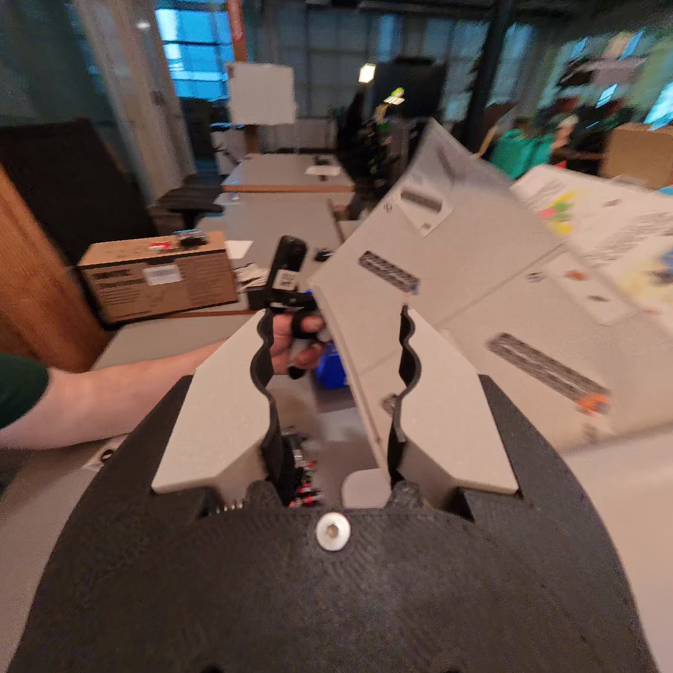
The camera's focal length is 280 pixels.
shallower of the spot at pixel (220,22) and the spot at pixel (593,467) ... spot at pixel (593,467)
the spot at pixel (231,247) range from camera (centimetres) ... 101.4
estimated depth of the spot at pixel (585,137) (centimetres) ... 405.7
